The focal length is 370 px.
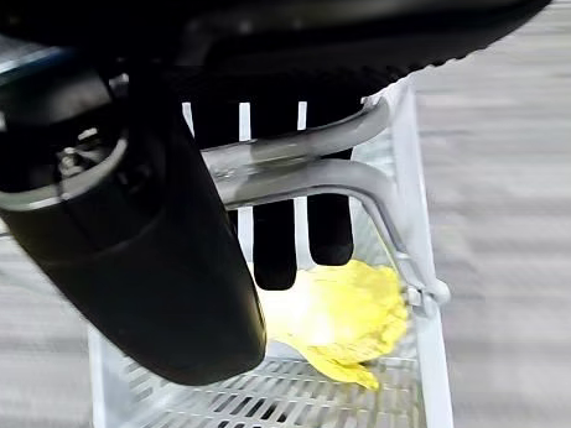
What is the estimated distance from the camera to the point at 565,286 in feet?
2.017

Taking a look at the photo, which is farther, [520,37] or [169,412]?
[520,37]

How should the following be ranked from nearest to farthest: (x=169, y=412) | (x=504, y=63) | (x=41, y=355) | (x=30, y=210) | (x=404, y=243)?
(x=30, y=210), (x=404, y=243), (x=169, y=412), (x=41, y=355), (x=504, y=63)

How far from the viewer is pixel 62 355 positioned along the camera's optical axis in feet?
2.069

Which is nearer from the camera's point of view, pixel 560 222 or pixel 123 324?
pixel 123 324

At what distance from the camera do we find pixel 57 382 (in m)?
0.611

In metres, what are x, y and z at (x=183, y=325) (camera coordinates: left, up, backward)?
(0.020, -0.022, -0.072)

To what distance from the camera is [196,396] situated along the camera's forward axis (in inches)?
12.83

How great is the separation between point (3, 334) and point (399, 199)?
32.07 inches

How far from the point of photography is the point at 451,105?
781mm

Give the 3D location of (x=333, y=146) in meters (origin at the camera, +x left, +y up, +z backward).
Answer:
(-0.012, 0.017, -0.093)

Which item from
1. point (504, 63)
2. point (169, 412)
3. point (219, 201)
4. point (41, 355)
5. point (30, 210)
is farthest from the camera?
point (504, 63)

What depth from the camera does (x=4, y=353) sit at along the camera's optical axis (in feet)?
2.099

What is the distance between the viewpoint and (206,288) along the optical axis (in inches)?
2.73

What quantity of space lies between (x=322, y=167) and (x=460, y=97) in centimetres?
80.2

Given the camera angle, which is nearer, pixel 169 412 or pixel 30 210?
pixel 30 210

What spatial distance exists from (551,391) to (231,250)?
0.655 metres

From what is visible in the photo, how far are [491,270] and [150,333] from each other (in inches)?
26.24

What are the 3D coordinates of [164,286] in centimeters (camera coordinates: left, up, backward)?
(2.1, -1.3, -6.3)

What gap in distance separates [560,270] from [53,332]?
86.2 centimetres

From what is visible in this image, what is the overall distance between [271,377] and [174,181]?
324 mm

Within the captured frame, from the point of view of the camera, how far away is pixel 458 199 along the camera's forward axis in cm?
69.1

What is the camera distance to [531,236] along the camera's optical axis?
652 millimetres
